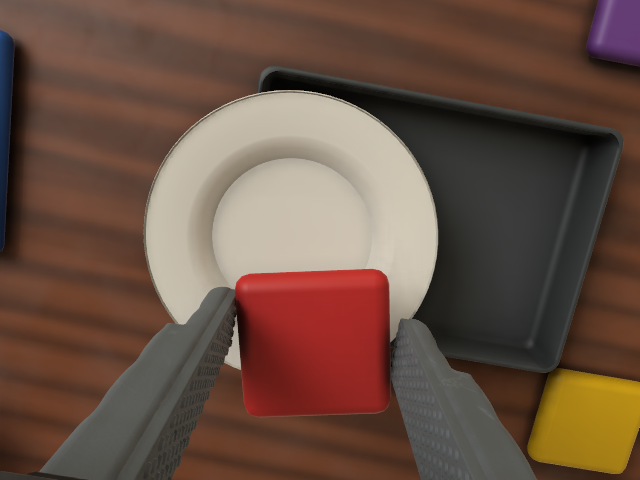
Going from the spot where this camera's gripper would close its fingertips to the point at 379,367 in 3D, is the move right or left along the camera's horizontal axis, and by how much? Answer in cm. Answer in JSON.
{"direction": "right", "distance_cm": 2.5}

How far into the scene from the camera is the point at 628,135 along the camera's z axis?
0.272 meters

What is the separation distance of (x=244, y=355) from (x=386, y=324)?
56mm

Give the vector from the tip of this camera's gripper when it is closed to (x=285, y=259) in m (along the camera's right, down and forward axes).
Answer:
(-0.015, -0.027, 0.046)

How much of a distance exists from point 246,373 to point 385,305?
60 millimetres

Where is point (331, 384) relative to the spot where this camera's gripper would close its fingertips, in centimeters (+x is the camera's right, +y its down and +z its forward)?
(0.6, 1.9, -0.9)

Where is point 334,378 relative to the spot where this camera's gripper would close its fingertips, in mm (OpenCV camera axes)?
(8, 17, -10)

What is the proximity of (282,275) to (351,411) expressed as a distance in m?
0.061

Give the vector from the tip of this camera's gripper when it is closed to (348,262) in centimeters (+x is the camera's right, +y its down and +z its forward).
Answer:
(1.6, -2.6, 4.6)

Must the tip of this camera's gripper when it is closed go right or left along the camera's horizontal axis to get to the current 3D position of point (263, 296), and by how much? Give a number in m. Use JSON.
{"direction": "left", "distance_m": 0.019}

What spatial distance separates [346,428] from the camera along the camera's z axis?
1.012ft

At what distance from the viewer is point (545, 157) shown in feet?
0.892

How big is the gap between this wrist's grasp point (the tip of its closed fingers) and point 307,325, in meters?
0.015

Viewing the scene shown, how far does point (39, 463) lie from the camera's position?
1.030ft

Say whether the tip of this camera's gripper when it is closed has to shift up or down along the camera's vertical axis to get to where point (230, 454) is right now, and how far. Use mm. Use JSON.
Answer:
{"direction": "down", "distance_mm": 96}

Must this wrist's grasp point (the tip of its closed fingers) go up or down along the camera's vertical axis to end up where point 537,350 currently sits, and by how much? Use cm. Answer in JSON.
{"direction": "down", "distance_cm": 2.6}

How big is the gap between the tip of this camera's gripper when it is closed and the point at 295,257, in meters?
0.055

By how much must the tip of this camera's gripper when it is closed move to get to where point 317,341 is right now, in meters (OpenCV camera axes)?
(0.001, 0.002, -0.013)

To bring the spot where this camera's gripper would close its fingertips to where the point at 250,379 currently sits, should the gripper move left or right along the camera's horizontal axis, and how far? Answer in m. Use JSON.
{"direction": "left", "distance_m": 0.025}

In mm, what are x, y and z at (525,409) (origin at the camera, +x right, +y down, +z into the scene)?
(125, 103, 306)
